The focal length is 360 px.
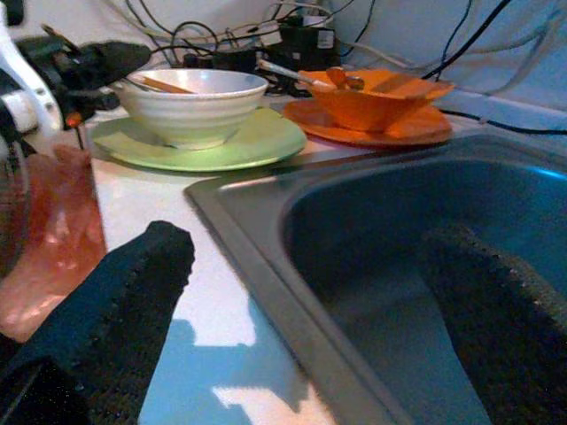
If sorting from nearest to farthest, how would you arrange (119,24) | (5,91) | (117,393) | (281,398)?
(117,393) → (281,398) → (5,91) → (119,24)

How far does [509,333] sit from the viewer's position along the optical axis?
6.9 cm

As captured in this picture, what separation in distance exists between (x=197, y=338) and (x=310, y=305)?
62 millimetres

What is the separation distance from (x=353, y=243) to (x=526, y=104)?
1.095 ft

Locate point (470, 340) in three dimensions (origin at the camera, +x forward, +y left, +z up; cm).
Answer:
(8.0, -4.3, -3.0)

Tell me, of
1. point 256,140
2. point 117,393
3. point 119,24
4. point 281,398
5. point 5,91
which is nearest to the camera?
point 117,393

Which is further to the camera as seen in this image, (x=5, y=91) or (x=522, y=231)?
(x=522, y=231)

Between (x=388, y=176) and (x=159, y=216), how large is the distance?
0.787 ft

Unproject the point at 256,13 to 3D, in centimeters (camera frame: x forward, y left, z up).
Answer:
(88.1, 6.5, 48.7)

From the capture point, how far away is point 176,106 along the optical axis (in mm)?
326

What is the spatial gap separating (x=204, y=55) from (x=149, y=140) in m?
0.432

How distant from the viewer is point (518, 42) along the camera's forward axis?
1.548 ft

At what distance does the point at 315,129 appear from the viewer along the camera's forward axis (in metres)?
0.455

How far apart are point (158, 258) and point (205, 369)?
100 millimetres

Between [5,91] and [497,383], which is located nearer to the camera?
[497,383]

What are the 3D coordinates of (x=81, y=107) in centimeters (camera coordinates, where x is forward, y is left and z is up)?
(26.9, 15.3, 7.7)

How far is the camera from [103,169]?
1.138ft

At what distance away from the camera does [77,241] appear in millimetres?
523

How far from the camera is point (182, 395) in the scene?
150mm

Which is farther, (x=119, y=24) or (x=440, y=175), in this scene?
(x=119, y=24)

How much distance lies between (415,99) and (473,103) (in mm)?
205

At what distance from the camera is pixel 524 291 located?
6.7cm

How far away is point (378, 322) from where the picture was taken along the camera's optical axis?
405 millimetres
